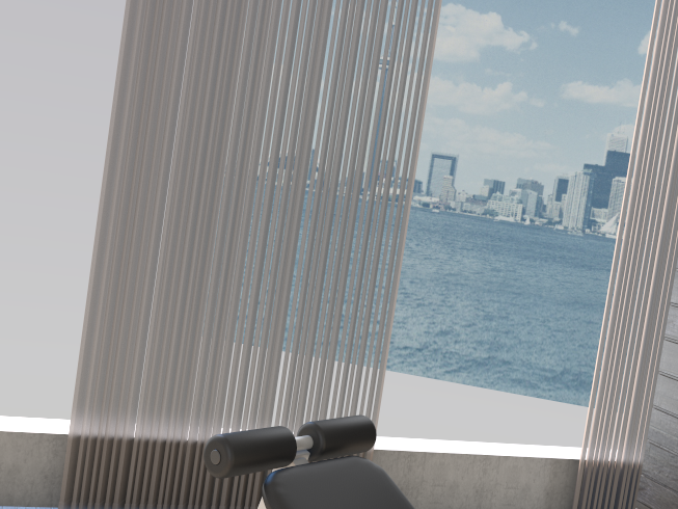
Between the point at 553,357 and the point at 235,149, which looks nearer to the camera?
the point at 235,149

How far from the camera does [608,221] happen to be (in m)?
31.4

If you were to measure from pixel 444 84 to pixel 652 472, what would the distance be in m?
30.1

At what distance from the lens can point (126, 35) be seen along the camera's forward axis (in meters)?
3.07

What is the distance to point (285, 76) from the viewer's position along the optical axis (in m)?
3.24

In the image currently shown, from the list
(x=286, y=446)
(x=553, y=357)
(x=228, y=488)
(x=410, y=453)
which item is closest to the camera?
(x=286, y=446)

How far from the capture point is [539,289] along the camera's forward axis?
105 ft

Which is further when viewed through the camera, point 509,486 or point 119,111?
point 509,486

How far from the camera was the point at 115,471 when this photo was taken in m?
3.24

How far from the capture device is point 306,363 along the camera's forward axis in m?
3.38

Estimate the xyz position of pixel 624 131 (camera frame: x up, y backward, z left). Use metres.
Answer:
(4.21, -31.14, -9.77)

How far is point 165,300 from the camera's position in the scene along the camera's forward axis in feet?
10.6

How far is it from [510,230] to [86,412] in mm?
29787

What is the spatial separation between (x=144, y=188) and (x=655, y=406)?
6.47ft

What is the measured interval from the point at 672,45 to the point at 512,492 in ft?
6.40

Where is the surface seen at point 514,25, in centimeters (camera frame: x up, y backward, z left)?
(798, -3183, -611)

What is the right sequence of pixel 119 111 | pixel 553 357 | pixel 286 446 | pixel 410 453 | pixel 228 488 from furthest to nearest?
1. pixel 553 357
2. pixel 410 453
3. pixel 228 488
4. pixel 119 111
5. pixel 286 446

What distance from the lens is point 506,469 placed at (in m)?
3.77

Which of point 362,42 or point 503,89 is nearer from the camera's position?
point 362,42

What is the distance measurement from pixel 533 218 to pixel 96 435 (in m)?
29.8

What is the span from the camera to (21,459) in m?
3.20

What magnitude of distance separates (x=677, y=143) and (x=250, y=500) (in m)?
2.24

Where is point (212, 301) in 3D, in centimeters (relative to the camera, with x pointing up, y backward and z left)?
(-17, -326, 45)
